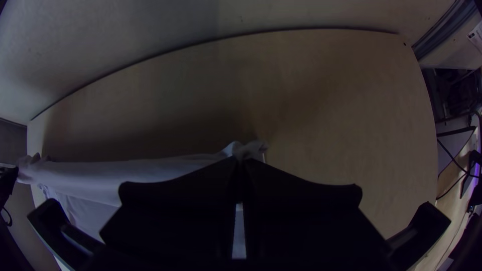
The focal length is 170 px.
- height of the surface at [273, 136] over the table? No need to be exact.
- 0 mm.
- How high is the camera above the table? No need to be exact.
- 177 mm.
